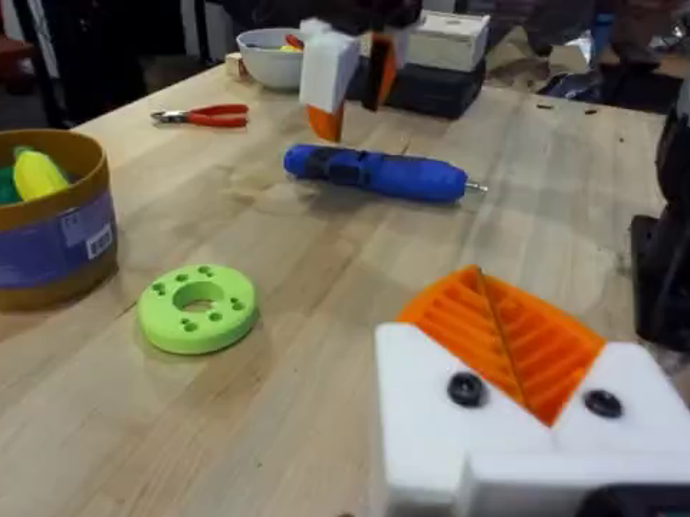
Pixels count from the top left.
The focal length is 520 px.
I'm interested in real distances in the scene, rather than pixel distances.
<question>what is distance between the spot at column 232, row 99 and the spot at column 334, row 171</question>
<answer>32.9 centimeters</answer>
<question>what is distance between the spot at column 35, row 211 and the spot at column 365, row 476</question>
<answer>28.2 centimeters</answer>
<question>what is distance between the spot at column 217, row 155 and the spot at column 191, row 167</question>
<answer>4.2 centimeters</answer>
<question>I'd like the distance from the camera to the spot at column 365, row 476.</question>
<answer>30.9 centimeters</answer>
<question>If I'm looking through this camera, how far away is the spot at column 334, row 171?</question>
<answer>58.1 centimeters</answer>
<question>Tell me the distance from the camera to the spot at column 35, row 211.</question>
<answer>36.3 centimeters</answer>
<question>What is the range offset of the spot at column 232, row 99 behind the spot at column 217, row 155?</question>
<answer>16.7 centimeters</answer>
